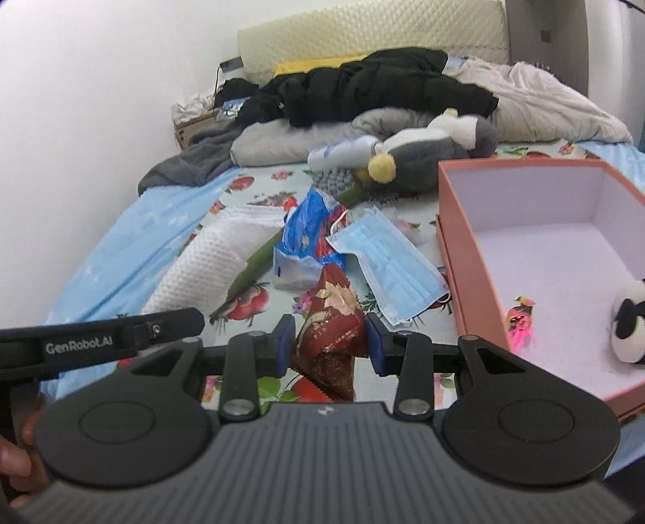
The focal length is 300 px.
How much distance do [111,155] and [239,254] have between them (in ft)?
5.209

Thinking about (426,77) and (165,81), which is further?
(165,81)

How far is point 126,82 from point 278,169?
139.3 centimetres

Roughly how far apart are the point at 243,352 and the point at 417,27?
2.101m

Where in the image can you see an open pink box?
(456, 242)

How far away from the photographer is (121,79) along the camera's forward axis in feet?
3.943

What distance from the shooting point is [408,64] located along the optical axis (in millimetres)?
786

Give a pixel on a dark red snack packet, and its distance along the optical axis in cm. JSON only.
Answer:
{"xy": [333, 323], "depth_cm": 13.4}

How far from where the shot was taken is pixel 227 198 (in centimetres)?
66.3

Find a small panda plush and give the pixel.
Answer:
[629,323]

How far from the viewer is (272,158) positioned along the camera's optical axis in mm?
772

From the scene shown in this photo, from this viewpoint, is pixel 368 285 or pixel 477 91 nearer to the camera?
pixel 368 285

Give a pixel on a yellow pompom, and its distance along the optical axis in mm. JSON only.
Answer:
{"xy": [382, 169], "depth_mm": 470}

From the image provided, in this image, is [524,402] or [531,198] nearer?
[524,402]

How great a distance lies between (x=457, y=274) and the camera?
311mm

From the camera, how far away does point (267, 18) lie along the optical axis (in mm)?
1599

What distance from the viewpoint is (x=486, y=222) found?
1.358 ft

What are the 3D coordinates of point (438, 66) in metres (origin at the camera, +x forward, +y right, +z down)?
(0.842, 0.387, -0.645)

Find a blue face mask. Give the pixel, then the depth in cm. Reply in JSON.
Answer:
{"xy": [387, 262], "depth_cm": 40.4}

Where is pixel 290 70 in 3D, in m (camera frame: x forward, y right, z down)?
(1.642, -0.230, -1.153)

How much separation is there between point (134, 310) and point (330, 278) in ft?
1.437

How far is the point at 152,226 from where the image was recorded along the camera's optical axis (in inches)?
26.17
